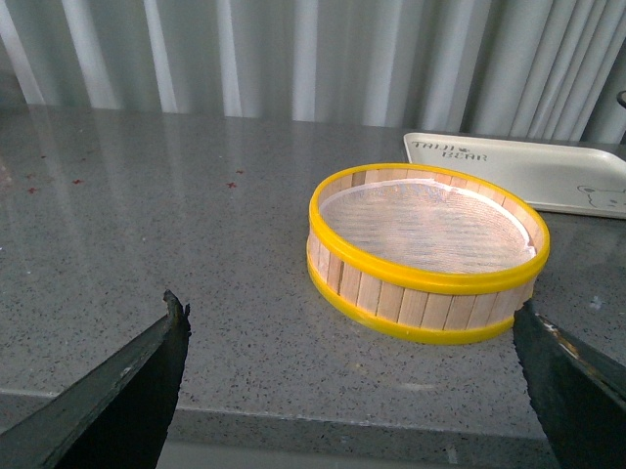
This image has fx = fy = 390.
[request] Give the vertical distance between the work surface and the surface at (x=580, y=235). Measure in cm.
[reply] 0.0 centimeters.
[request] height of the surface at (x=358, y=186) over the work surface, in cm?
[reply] 4.6 centimeters.
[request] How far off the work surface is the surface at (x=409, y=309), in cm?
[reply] 3.2 centimeters.
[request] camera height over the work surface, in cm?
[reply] 23.2 centimeters.
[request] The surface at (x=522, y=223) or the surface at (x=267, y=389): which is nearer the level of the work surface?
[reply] The surface at (x=267, y=389).
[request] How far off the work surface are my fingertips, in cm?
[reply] 16.0 centimeters.
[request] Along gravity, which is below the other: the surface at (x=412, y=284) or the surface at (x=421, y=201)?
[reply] The surface at (x=421, y=201).
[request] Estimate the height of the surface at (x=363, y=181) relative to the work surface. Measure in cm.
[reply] 5.0 centimeters.
